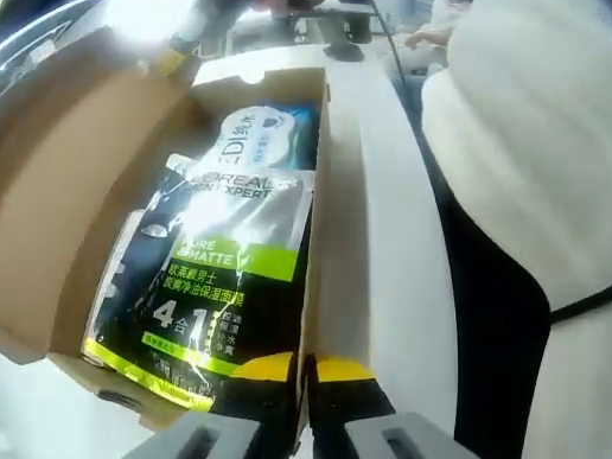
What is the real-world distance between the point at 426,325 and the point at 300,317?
0.344 feet

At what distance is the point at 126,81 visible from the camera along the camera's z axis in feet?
0.58

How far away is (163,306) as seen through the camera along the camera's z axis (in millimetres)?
115

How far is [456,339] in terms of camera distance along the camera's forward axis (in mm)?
149

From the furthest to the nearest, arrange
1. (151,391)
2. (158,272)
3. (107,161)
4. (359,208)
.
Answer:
(359,208) > (107,161) > (158,272) > (151,391)

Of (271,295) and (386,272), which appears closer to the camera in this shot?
(271,295)

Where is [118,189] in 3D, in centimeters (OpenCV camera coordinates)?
(-14.5, -3.4, 15.4)

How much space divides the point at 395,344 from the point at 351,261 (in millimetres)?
73

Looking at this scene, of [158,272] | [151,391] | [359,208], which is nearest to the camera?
[151,391]

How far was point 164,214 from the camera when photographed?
152 mm

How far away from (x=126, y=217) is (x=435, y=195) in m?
0.28

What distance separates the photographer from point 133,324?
0.11 metres

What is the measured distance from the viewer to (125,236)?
0.478 feet

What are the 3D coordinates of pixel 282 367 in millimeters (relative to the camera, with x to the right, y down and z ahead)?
(-9, 55, 89)

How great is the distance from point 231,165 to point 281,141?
0.143 feet

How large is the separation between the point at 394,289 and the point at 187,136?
9.68 inches

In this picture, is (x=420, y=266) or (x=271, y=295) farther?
(x=420, y=266)

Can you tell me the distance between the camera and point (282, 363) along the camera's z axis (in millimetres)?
91

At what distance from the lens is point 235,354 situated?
103 millimetres

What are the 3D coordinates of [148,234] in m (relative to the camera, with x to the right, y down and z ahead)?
(-0.104, 0.002, 0.144)

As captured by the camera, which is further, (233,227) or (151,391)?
(233,227)

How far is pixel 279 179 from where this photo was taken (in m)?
0.17

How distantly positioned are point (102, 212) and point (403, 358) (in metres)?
0.24
